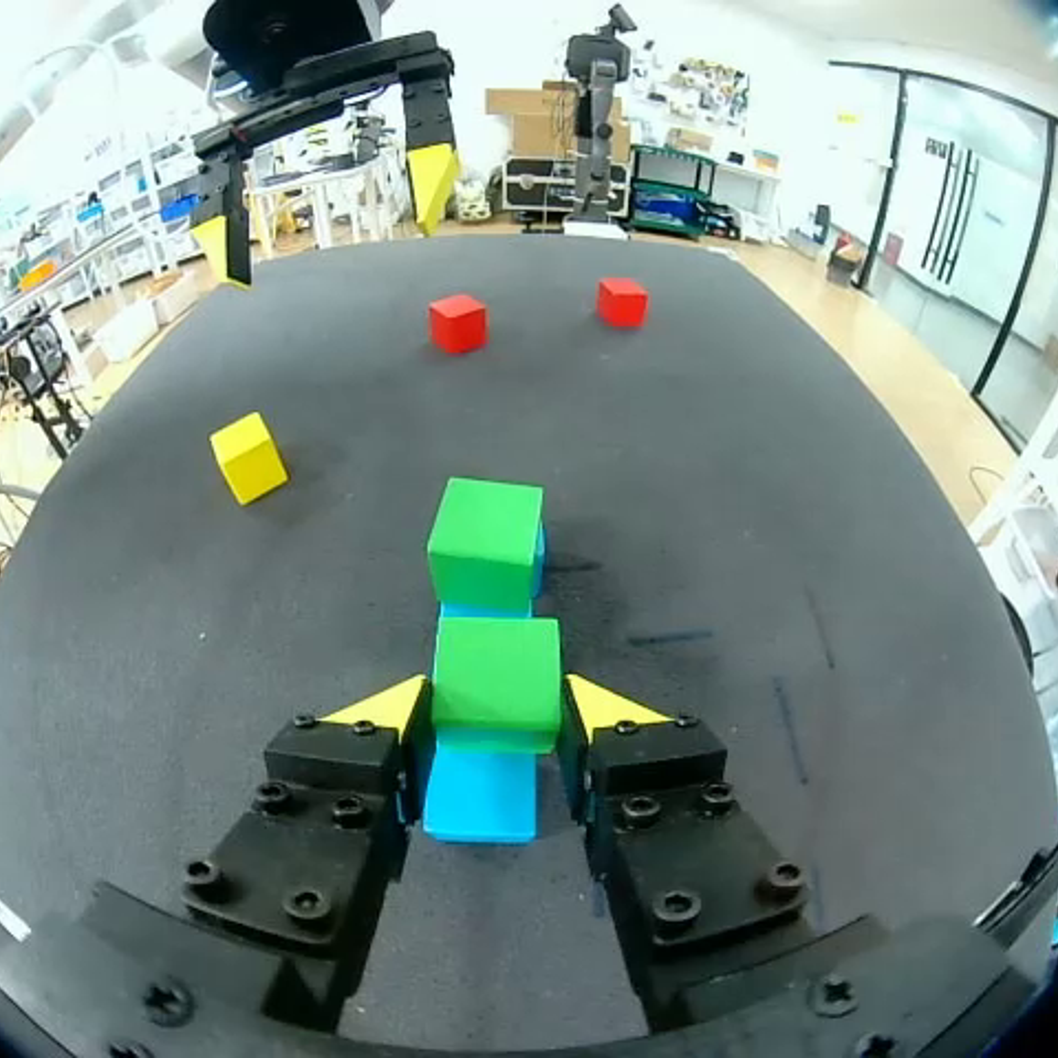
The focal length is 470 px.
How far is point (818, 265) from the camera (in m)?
3.288
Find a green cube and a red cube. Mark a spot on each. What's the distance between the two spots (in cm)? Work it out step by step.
Green cube: pixel (494, 662), depth ≈ 10.1 cm
Red cube: pixel (457, 318), depth ≈ 28.9 cm
Offset in the image plane ≈ 16.6 cm
Depth offset = 28.9 - 10.1 = 18.8 cm
Total distance = sqrt(offset in the image plane^2 + depth offset^2) = sqrt(16.6^2 + 18.8^2) = 25.1 cm
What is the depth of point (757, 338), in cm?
34.9
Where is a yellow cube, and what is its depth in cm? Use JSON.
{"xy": [245, 452], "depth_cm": 20.1}
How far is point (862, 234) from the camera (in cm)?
282.7
